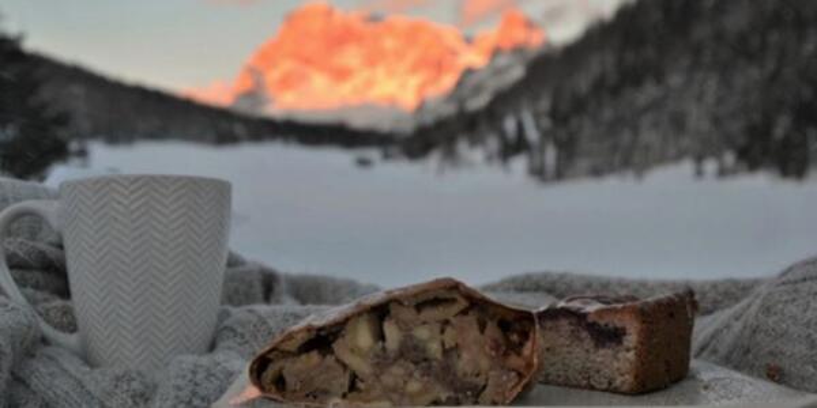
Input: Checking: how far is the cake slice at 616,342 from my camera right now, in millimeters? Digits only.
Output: 756
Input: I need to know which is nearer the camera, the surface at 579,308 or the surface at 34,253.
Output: surface at 579,308
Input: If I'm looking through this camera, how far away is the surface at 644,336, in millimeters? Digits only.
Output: 746
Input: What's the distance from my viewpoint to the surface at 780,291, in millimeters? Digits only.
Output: 851
